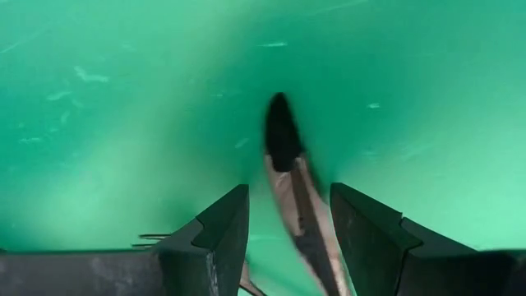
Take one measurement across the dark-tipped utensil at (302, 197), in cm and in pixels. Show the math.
Physical span ≈ 1.7 cm
Edge pixels: (279, 205), (317, 192)
Apparent span = √((317 − 279)² + (205 − 192)²) = 40 px
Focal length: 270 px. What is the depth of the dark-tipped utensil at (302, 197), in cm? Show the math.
Depth = focal length × physical span ÷ apparent span = 270 × 1.7 ÷ 40 = 11.5 cm
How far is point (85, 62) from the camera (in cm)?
9.4
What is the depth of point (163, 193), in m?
0.115
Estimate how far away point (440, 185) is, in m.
0.115
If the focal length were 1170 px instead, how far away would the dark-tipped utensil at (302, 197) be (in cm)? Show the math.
Depth = focal length × physical span ÷ apparent span = 1170 × 1.7 ÷ 40 = 49.7 cm
